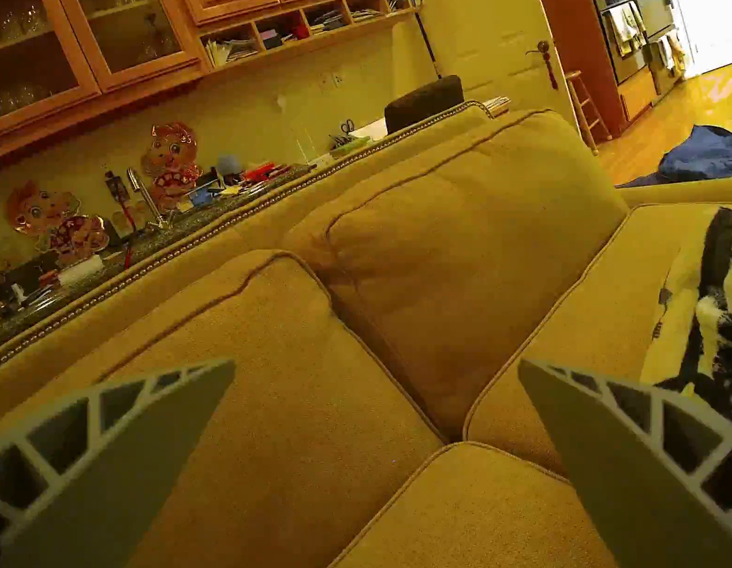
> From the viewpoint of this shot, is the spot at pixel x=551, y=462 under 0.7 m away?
Yes.
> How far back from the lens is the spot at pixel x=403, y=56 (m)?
Around 2.638 m.
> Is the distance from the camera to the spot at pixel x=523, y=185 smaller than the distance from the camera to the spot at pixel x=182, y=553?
No.
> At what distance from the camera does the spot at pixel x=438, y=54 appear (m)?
Around 2.764 m.
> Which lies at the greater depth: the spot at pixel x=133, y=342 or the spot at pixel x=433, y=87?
The spot at pixel x=433, y=87.
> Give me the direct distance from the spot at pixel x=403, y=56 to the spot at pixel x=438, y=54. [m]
Around 0.282 m.
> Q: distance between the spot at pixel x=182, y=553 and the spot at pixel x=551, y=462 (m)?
Around 0.344 m.
